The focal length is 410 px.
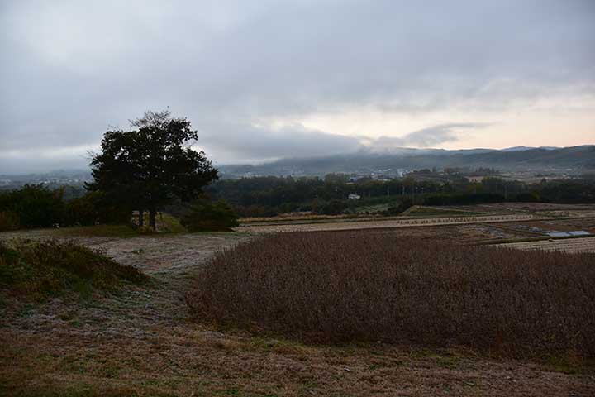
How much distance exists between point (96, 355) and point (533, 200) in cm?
6166

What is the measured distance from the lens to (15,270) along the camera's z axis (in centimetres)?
717

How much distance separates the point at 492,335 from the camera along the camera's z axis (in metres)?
6.36

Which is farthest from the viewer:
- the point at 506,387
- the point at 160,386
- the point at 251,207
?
the point at 251,207

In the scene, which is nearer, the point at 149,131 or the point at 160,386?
the point at 160,386

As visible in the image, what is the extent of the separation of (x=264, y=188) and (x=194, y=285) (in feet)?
231

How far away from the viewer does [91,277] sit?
7.98 meters

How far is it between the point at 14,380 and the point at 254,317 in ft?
12.4

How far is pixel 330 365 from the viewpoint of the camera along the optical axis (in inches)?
199

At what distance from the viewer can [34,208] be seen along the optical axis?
18781mm

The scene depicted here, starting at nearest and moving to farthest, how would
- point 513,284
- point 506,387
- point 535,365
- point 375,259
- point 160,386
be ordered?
point 160,386
point 506,387
point 535,365
point 513,284
point 375,259

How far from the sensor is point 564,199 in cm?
5803

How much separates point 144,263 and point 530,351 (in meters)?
9.70

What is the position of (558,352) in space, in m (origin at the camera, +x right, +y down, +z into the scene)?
(3.85, 2.27, 6.02)

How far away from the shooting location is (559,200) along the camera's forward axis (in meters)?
58.2

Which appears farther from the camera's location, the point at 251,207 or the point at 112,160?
the point at 251,207

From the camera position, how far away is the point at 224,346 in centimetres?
552

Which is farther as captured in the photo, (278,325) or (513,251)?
(513,251)

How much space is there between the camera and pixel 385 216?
49781 millimetres

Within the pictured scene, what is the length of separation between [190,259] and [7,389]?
30.3 ft

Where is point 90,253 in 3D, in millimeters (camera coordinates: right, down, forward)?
(-4589, 1218, 9047)

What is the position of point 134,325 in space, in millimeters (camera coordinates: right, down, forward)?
(-2494, 1938, 6234)

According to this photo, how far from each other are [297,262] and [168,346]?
552cm
